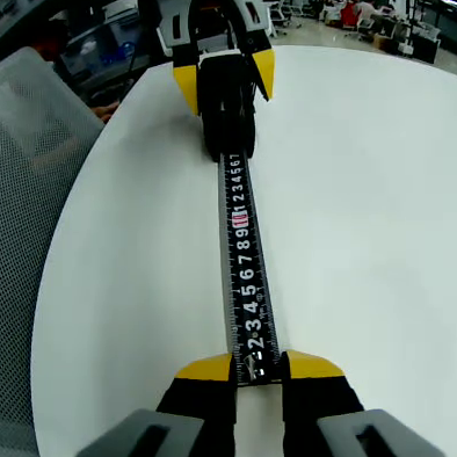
the tape measure @ 255,352 span across: 2.3cm
